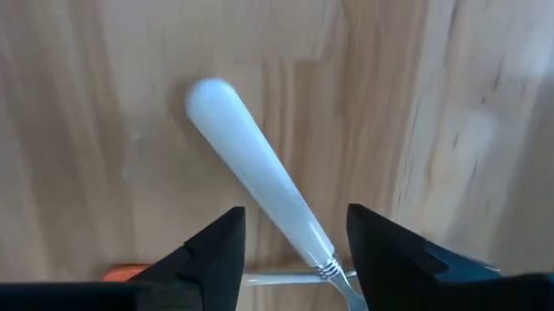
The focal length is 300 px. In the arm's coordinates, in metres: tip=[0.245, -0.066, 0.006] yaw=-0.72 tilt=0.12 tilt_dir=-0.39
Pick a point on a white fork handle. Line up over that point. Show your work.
White fork handle: pixel (255, 176)
Where the gripper would land: (292, 204)
Error right in the picture ≈ -0.015 m
Error up in the picture ≈ 0.012 m
Picture right, in the arm's axes = (cos(yaw), sin(yaw)) = (cos(-0.72), sin(-0.72)) = (0.752, -0.659)
Picture up, in the arm's axes = (-sin(yaw), cos(yaw)) = (0.659, 0.752)
Move = error right × picture right + error up × picture up = -0.015 × (0.752, -0.659) + 0.012 × (0.659, 0.752) = (-0.003, 0.019) m
Target = tip + move = (0.245, -0.066) + (-0.003, 0.019) = (0.242, -0.047) m
Distance to move = √((-0.003)² + 0.019²) = 0.019 m
Already lined up (within 0.02 m)? 0.019 < 0.02, so yes
